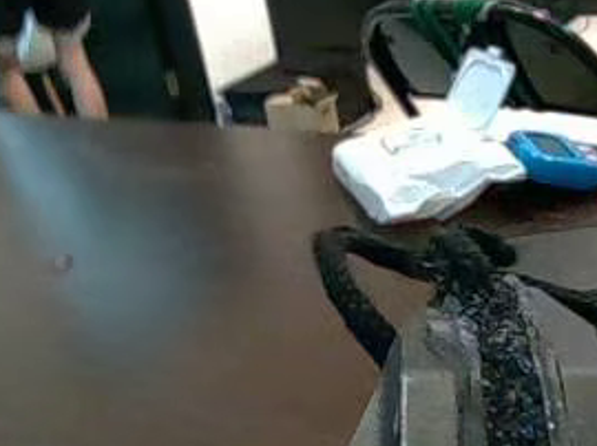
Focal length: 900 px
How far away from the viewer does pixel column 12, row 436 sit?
44.5cm from the camera.
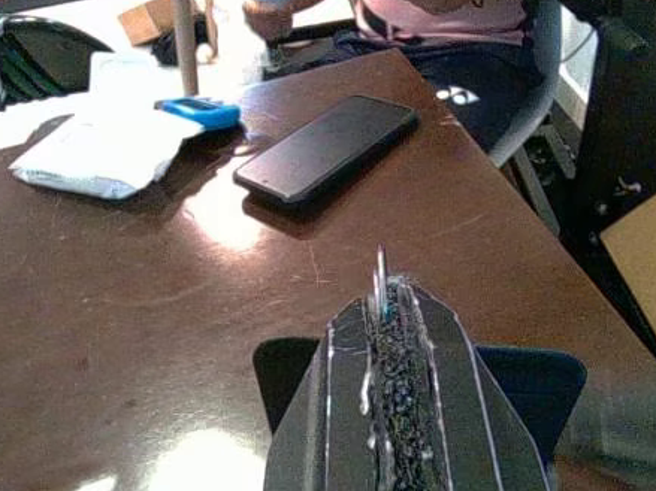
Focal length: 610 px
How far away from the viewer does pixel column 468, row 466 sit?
6.4cm from the camera.
